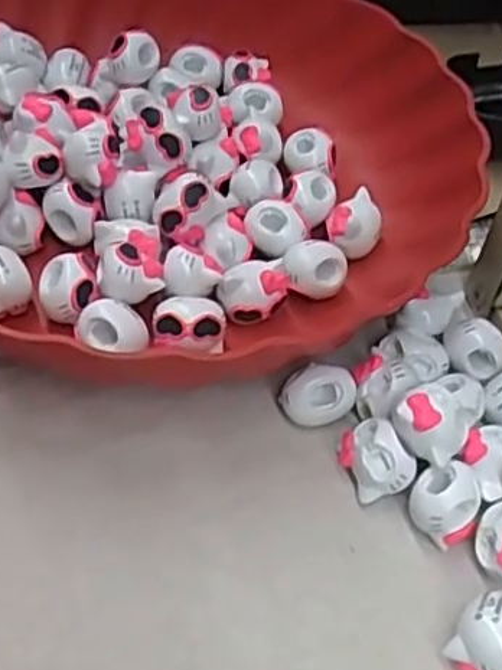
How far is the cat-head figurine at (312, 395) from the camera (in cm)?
29.7
